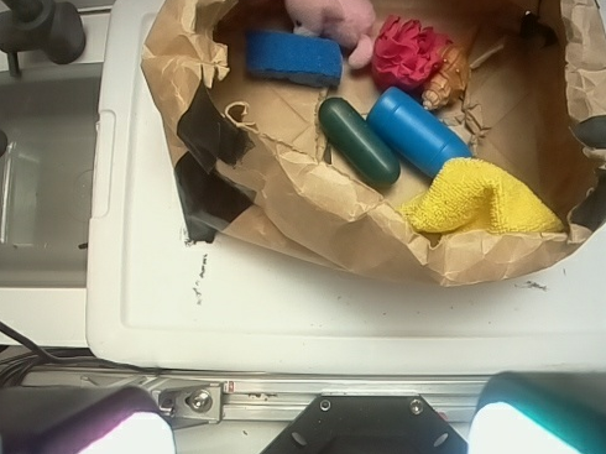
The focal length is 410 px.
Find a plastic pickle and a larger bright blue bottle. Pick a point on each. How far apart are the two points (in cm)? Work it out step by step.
Plastic pickle: pixel (359, 142), depth: about 27.1 cm
Larger bright blue bottle: pixel (417, 131), depth: about 26.5 cm
Offset in the image plane: about 3.8 cm
Depth offset = 27.1 - 26.5 = 0.6 cm
Straight-line distance = sqrt(offset in the image plane^2 + depth offset^2) = sqrt(3.8^2 + 0.6^2) = 3.8 cm
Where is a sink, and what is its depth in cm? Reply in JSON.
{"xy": [9, 199], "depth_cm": 29.9}
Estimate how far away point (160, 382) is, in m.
0.282
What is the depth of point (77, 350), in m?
0.288
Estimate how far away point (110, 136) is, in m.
0.292
